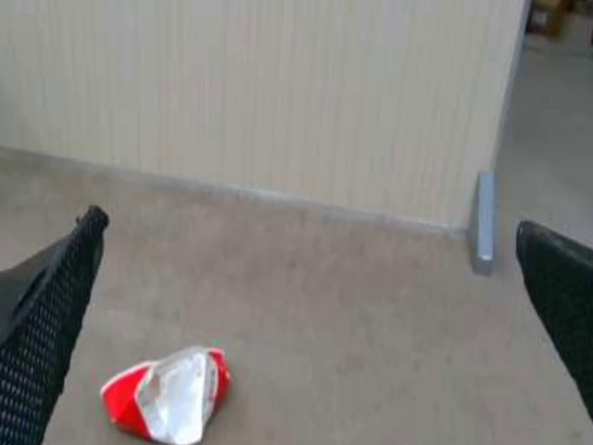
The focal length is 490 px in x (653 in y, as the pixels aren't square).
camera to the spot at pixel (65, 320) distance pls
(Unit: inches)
3.9 in
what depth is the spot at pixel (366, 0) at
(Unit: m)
0.969 m
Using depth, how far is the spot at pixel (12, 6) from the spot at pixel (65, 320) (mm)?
1142 mm
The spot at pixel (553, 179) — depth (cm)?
143.7 cm
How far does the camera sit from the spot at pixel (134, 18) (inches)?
40.0 in
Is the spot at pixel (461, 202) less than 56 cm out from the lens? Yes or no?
no
